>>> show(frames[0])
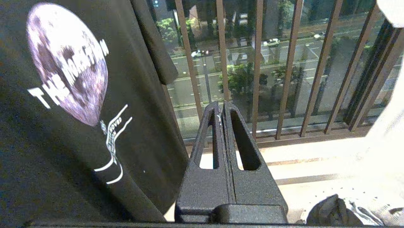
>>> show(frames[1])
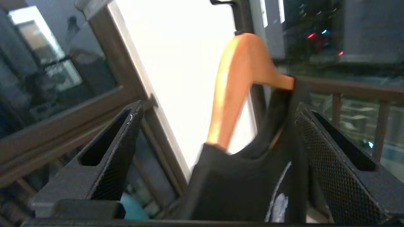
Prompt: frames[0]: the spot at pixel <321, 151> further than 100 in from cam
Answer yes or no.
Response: no

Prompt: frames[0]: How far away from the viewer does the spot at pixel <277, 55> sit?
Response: 37.5 in

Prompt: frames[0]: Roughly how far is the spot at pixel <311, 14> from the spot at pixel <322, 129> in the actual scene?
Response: 25.7 in

